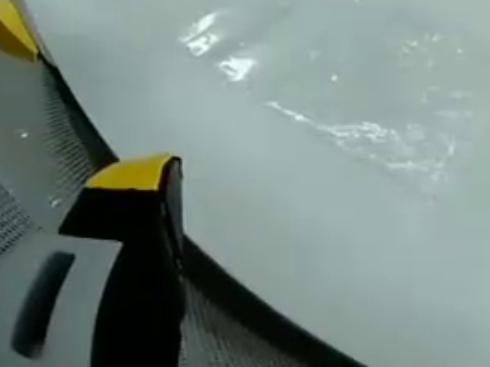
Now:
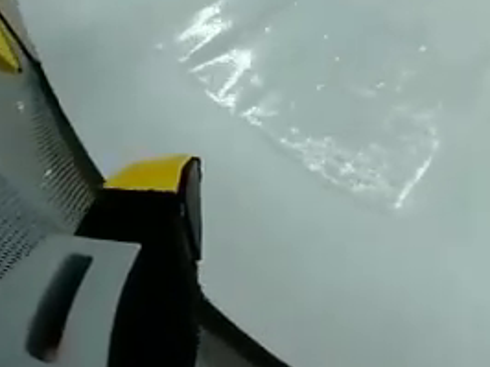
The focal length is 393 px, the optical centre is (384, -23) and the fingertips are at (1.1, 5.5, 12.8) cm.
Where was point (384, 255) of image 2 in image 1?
[416, 242]
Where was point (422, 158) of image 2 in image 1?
[447, 146]
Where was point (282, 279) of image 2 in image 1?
[314, 270]
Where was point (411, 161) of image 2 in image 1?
[436, 149]
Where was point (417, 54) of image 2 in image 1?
[431, 45]
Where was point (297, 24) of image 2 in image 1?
[309, 21]
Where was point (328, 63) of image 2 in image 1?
[343, 57]
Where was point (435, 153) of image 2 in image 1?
[459, 142]
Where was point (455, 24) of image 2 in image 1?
[467, 18]
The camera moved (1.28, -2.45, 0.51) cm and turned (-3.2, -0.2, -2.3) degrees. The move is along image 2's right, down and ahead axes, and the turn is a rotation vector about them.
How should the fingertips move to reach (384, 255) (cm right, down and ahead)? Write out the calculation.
In image 1: (416, 242)
Lens distortion: too large to triangulate
Estimated depth: about 17.4 cm
Right of the camera: about 0.0 cm
Down from the camera: about 15.0 cm
Offset = (right, down, depth) - fingertips = (0.0, 15.0, 17.4) - (1.1, 5.5, 12.8) = (-1.1, 9.5, 4.6) cm
Between the fingers? no
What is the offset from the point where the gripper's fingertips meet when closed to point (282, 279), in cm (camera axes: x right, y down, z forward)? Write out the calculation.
In image 1: (314, 270)
Lens distortion: too large to triangulate
Estimated depth: about 15.5 cm
Right of the camera: about -5.3 cm
Down from the camera: about 15.7 cm
Offset = (right, down, depth) - fingertips = (-5.3, 15.7, 15.5) - (1.1, 5.5, 12.8) = (-6.4, 10.2, 2.7) cm
Between the fingers? no
